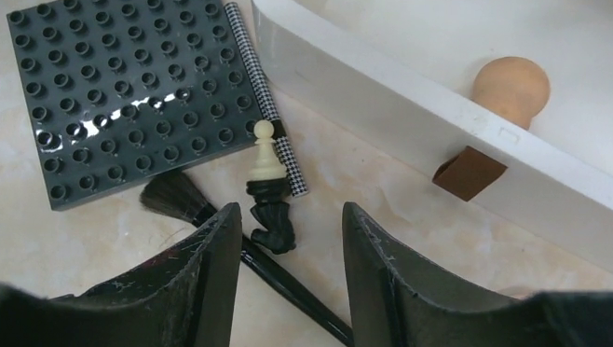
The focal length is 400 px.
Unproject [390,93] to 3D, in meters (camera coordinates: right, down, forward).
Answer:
(0.037, -0.035, 0.176)

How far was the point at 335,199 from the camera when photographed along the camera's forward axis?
0.781 feet

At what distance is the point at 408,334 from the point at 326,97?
0.552 feet

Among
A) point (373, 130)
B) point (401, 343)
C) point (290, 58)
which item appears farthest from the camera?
point (373, 130)

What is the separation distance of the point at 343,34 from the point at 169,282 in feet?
0.438

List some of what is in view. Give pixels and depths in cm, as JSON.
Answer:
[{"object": "peach sponge", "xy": [511, 89], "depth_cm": 20.4}, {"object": "checkered pencil", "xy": [266, 98], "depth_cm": 23.7}, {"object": "thin black makeup brush", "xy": [285, 277], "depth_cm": 22.2}, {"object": "dark studded plate", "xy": [127, 79], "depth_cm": 23.5}, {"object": "white pawn", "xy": [265, 149], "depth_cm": 22.2}, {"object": "black knight", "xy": [273, 221], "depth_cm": 22.2}]

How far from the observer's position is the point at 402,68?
0.568 feet

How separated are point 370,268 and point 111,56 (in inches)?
8.35

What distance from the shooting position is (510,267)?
0.235 meters

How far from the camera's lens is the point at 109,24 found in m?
0.241

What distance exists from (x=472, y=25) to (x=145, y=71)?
0.204 metres

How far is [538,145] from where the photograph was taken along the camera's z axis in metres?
0.170

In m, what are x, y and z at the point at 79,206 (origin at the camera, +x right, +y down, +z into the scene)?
(-0.130, 0.019, 0.230)

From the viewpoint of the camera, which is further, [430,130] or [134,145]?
[134,145]

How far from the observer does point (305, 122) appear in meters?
0.246

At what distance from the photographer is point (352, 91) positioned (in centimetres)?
19.4

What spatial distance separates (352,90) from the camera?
193 millimetres

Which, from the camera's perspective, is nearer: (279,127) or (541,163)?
(541,163)
